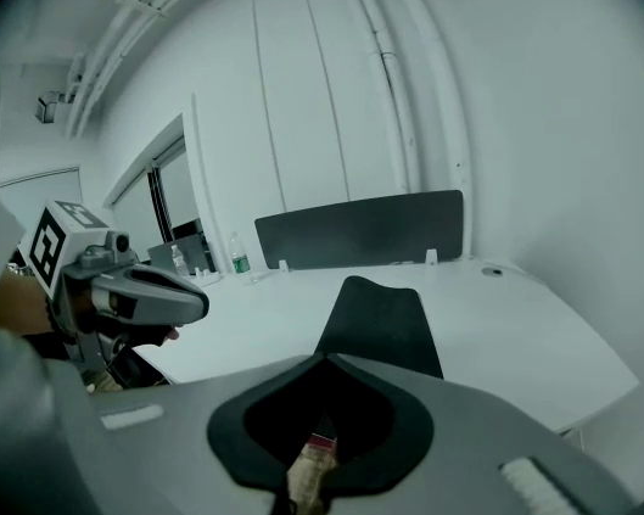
Question: How far apart are the spot at pixel (407,183) and the mat at (382,318) in real space, point to point in mm? Roughly is fine. Tell me briefly.
Answer: Approximately 470 mm.

Question: Between the spot at pixel (173,197) and the mat at (382,318), which is at greater depth? Tell me briefly.
Answer: The spot at pixel (173,197) is deeper.

Question: Checking: how far is the spot at pixel (365,98) from my camera right now in mm? Roughly is fine. Tell me briefly.
Answer: About 587 mm from the camera.

Question: What distance is the spot at pixel (343,135) from the camera at in mm? Roughly is fine. Tell me briefly.
Answer: About 666 mm.

Question: What distance separates the spot at pixel (250,208) from the camera in mm? Roughly is fine. Tell me briefly.
Answer: Looks like 890 mm.

